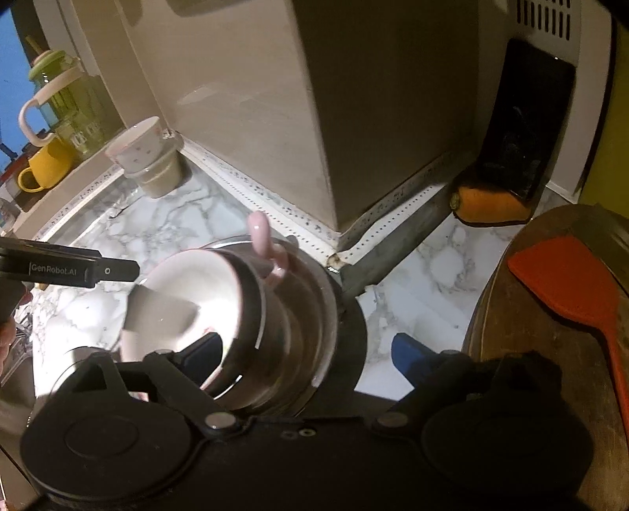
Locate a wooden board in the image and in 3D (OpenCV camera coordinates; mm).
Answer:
(550, 315), at (175, 34, 155)

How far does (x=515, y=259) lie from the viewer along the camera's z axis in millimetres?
183

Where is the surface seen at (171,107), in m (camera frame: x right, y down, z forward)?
(-0.223, -0.262, 0.392)

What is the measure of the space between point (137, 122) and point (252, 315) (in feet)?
1.661

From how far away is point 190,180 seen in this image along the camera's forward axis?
0.478 m

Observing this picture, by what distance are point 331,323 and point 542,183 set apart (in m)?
0.275

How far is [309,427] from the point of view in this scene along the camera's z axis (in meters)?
0.056

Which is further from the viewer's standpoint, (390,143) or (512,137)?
(512,137)

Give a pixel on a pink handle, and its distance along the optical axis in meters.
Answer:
[261,235], 0.212 meters

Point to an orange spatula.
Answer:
[570, 283]

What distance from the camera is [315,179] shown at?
0.198 metres

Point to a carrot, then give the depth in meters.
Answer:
[491, 204], 0.264 meters

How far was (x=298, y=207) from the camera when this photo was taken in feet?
0.833

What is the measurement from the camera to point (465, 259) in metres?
0.273

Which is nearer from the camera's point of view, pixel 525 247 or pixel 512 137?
pixel 525 247

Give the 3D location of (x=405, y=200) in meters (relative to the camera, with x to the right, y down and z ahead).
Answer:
(0.090, -0.062, 0.257)

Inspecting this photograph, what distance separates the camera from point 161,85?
1.161 feet

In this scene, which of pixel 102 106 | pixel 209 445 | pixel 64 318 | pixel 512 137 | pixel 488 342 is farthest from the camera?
pixel 102 106

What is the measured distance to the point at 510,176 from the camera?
0.252m

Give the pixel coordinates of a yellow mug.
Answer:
(47, 165)

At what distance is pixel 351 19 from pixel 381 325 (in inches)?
9.24

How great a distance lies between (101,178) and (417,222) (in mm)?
564

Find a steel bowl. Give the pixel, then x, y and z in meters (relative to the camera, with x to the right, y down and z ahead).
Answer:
(311,315), at (0.003, 0.036, 0.223)
